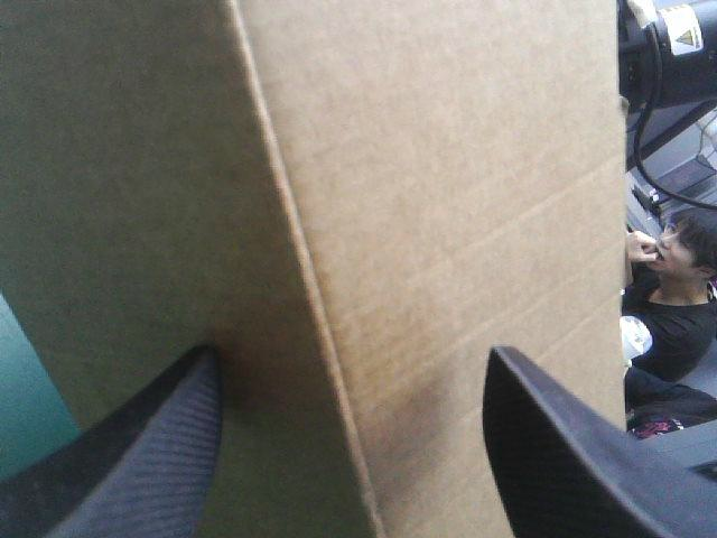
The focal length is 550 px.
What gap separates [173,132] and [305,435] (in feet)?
0.225

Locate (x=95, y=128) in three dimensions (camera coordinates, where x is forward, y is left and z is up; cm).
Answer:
(11.4, 5.2, 2.3)

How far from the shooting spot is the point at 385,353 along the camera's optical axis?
11.9 centimetres

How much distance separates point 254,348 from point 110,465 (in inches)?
1.78

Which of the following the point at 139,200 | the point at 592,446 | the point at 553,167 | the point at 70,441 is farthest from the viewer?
the point at 70,441

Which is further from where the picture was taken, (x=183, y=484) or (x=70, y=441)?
(x=70, y=441)

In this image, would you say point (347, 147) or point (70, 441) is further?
point (70, 441)

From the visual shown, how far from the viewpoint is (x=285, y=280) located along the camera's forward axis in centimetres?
10.3

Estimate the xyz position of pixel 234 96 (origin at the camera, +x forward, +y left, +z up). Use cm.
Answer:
(9.2, 2.0, 2.4)

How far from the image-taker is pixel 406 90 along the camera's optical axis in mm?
116

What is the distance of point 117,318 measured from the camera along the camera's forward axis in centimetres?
13.9

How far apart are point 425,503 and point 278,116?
10.0 centimetres

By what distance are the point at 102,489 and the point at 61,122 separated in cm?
8.2

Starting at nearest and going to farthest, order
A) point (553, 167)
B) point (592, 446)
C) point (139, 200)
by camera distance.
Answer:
point (592, 446) → point (139, 200) → point (553, 167)

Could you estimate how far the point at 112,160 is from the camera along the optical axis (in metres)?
0.115

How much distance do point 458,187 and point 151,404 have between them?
0.268 feet

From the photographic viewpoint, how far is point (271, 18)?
9.2 centimetres

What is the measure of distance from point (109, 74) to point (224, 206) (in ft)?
0.111

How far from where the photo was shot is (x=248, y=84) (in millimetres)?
90

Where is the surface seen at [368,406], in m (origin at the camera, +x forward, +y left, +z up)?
(0.117, -0.003, -0.035)

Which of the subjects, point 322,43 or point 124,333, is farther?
point 124,333

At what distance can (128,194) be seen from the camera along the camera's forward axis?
11.6cm

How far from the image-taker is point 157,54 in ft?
0.320
